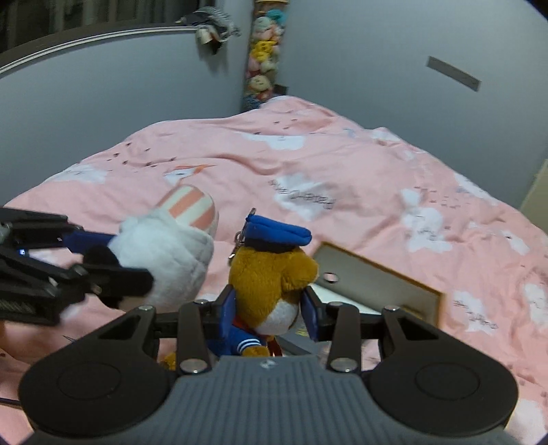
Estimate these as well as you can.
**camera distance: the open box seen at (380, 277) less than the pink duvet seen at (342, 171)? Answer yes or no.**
yes

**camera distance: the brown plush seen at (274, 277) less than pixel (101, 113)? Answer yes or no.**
yes

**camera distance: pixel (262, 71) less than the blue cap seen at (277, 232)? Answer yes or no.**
no

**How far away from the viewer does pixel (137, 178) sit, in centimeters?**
That's 46 centimeters.

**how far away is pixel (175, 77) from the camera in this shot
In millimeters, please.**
Roughly 1440 millimeters from the viewpoint.

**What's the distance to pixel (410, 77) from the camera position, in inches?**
Pixel (410, 77) sits about 57 inches away.

